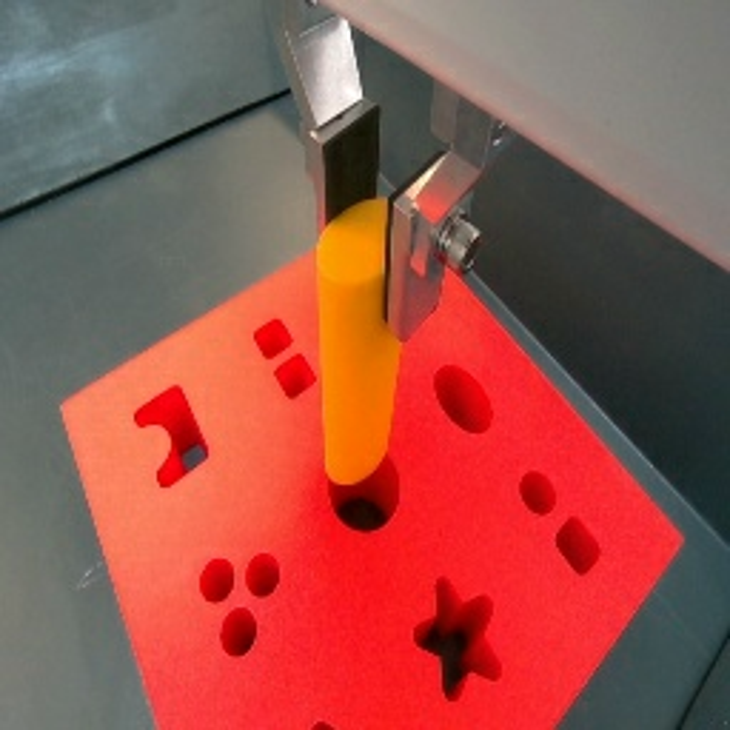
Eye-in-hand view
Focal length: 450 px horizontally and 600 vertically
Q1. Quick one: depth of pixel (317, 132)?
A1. about 12.5 cm

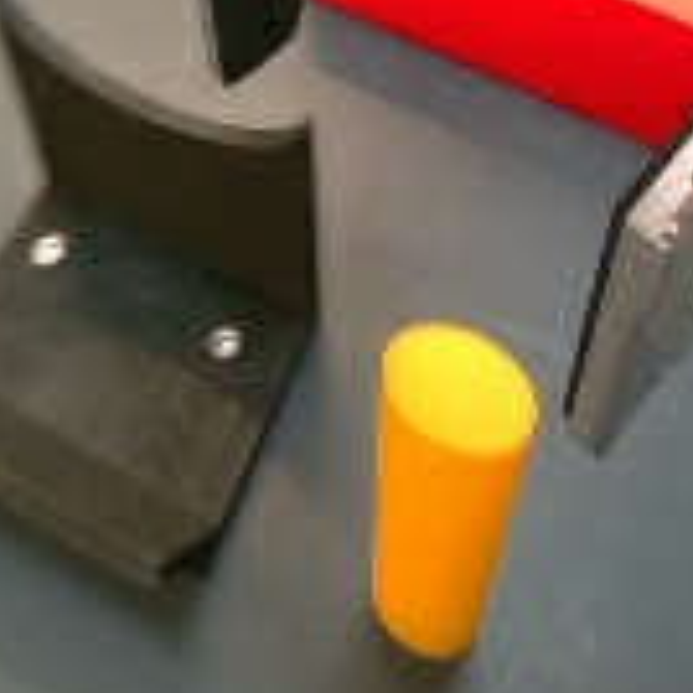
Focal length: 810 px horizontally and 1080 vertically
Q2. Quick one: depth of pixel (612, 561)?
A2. about 26.4 cm

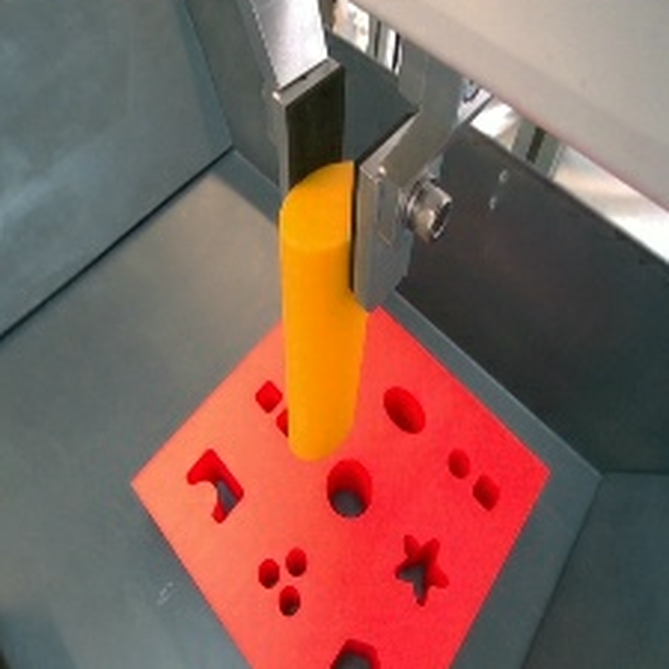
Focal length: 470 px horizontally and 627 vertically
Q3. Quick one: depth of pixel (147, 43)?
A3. about 51.8 cm

